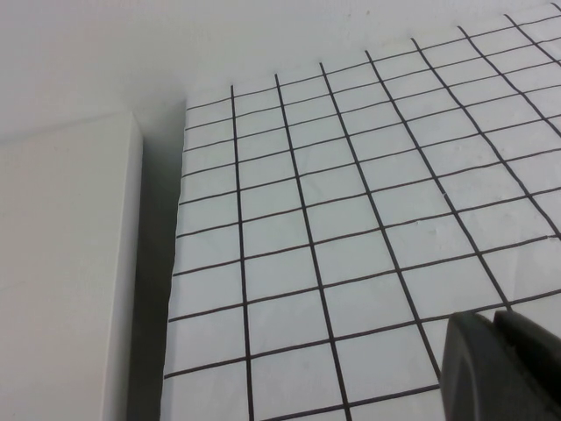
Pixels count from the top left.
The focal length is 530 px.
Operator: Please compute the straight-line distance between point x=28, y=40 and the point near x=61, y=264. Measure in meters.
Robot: 0.236
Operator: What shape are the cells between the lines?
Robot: Four-sided, like squares or rectangles
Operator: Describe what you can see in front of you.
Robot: A white surface marked with a grid of thin black lines fills most of the view. On the left is a plain white panel or box-like object with a shadowed gap beside it. A dark gripper tip pokes in at the lower right corner.
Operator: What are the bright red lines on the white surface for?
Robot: The lines on the white surface are black, not red, and they form a grid, though its purpose isn't clear.
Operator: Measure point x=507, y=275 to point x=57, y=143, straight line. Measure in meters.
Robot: 0.470
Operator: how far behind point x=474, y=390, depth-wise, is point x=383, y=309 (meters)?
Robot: 0.237
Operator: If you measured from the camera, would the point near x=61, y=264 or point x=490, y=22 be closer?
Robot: point near x=61, y=264
